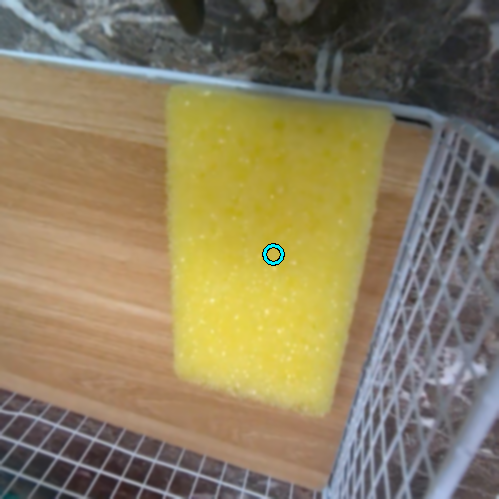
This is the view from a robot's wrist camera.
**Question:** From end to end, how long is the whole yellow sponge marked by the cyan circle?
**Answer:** 11.6 centimetres, roughly.

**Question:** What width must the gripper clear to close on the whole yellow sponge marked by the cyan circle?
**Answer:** Approximately 7.0 centimetres.

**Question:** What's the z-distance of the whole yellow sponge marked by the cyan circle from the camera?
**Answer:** The whole yellow sponge marked by the cyan circle sits about 11.9 centimetres away.

